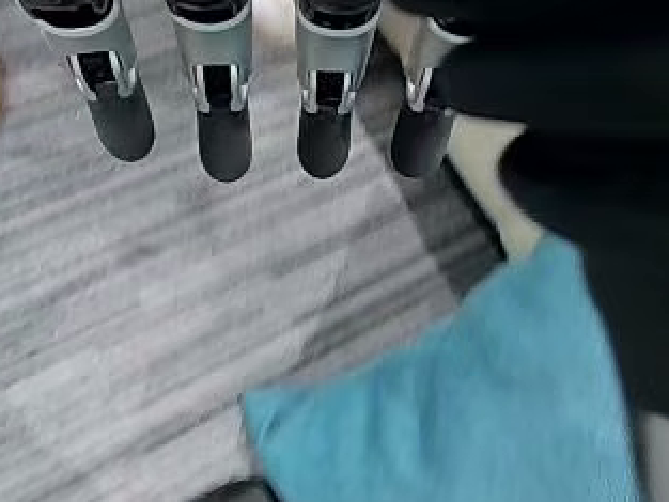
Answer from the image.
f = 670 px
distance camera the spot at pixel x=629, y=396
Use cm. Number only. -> 7.5
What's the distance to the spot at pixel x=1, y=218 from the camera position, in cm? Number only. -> 55.4
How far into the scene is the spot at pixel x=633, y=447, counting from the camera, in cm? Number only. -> 7.9
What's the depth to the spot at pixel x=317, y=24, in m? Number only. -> 0.155
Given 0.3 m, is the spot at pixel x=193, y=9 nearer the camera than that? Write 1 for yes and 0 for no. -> 1
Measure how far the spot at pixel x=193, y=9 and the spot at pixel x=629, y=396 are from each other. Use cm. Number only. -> 11.3
